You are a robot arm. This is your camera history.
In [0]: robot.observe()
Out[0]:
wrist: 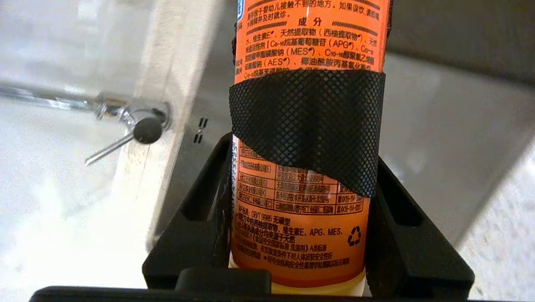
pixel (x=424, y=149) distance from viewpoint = 15.8 inches
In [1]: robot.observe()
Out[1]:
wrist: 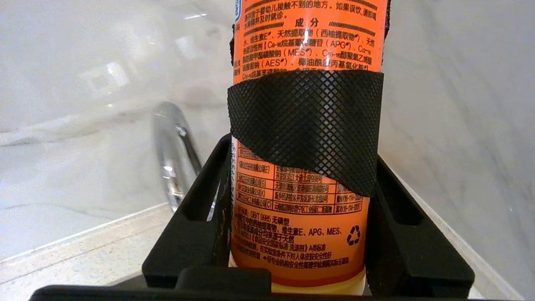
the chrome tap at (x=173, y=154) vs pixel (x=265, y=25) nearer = pixel (x=265, y=25)
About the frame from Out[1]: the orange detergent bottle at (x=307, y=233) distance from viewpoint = 3.4 inches
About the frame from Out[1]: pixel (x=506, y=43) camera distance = 12.2 inches
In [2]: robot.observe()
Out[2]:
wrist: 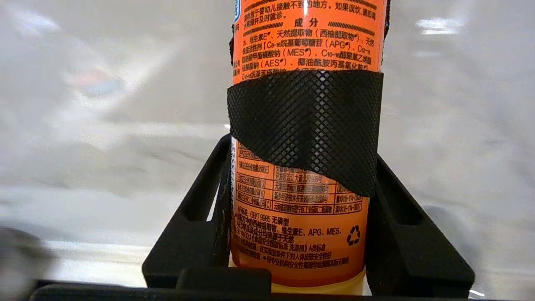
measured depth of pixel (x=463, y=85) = 9.5 inches
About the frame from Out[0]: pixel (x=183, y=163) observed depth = 19.6 inches
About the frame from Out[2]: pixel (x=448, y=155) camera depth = 10.3 inches
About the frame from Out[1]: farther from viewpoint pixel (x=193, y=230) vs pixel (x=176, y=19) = pixel (x=176, y=19)
